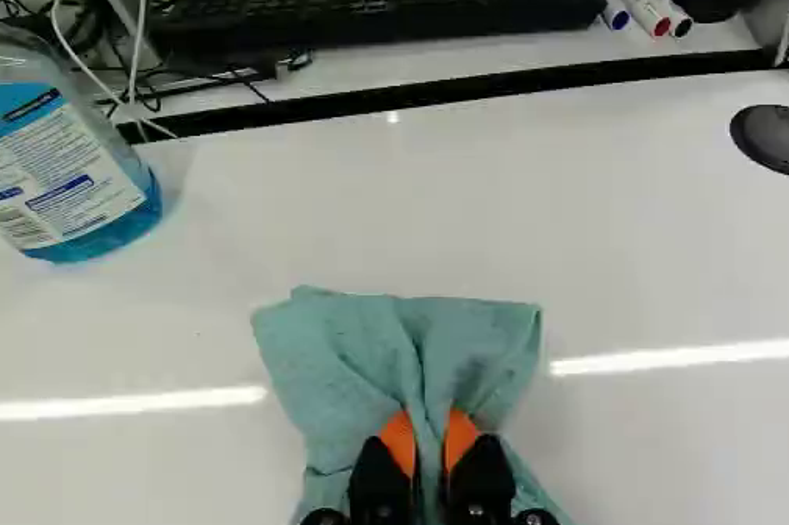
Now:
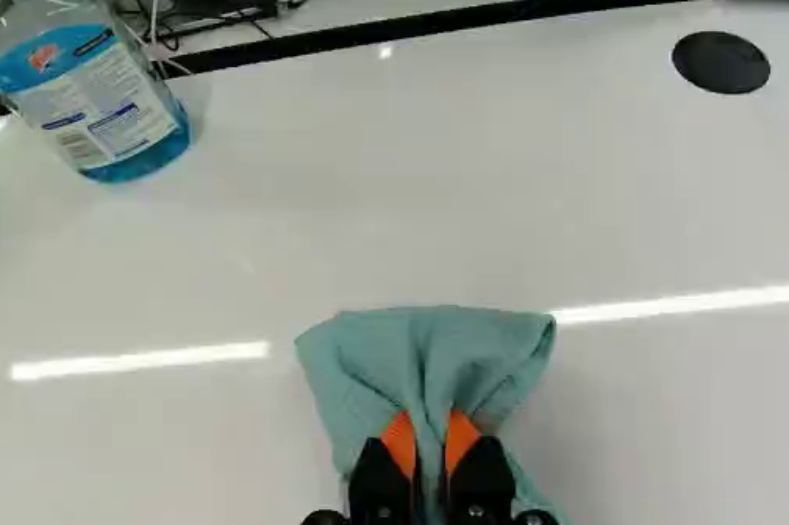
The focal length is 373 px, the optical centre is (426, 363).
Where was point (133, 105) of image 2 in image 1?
[86, 177]
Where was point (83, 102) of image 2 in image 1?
[19, 174]
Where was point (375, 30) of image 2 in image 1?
[383, 97]
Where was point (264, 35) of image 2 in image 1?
[260, 97]
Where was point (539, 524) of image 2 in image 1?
on the gripper
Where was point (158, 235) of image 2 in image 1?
[105, 331]
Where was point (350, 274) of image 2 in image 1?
hidden
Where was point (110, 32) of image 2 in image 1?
[56, 92]
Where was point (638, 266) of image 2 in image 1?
[723, 396]
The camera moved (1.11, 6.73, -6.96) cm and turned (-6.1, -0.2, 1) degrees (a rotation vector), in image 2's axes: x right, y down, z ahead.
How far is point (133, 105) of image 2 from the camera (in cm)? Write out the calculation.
Match in image 1: (86, 177)
Lens distortion: too large to triangulate
Depth ~ 30.4 cm
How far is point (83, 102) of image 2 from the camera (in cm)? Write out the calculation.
Match in image 1: (19, 174)
Lens distortion: too large to triangulate
Depth ~ 28.3 cm
